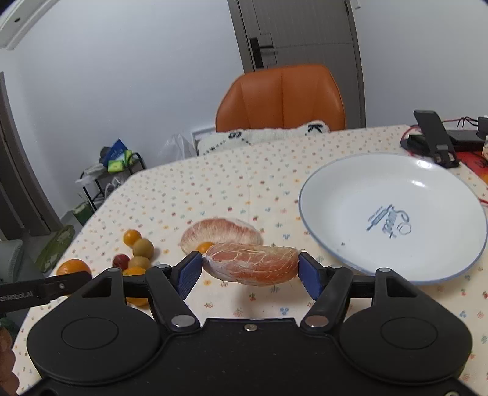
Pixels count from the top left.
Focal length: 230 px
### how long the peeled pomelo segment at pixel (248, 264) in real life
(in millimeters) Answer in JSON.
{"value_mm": 56}

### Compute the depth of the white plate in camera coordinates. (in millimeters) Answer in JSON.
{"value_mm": 212}

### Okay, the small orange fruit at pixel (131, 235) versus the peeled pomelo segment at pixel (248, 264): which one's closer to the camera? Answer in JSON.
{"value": "peeled pomelo segment"}

